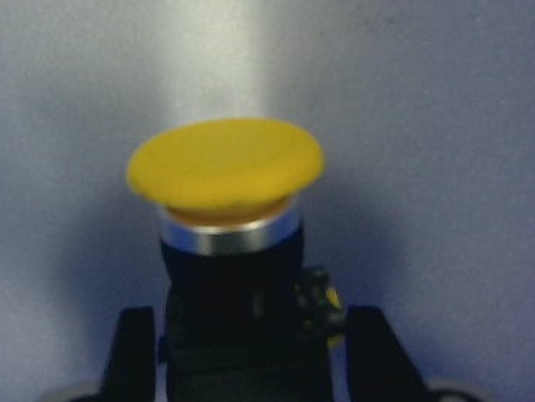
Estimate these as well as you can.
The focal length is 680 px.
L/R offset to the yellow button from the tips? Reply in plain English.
The lateral shift required before the jaws line up with the yellow button is 8 mm to the left.

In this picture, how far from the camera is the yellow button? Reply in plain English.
The camera depth at the yellow button is 136 mm.

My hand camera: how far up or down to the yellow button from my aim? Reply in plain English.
The up/down move of the end effector in its own frame that lines it up with the yellow button is 47 mm up.

